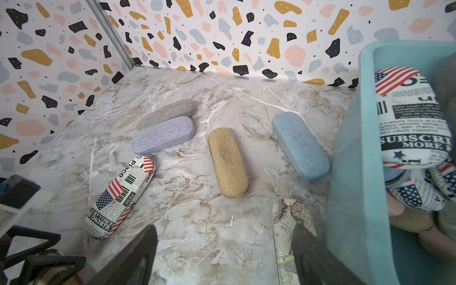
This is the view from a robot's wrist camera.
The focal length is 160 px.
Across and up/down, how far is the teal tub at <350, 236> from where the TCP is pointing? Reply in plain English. Before approaching the teal tub at <350, 236>, the arm must first move 122 millimetres to the right and 59 millimetres down.
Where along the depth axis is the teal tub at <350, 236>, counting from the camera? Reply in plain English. The teal tub at <350, 236> lies at roughly 156 millimetres from the camera.
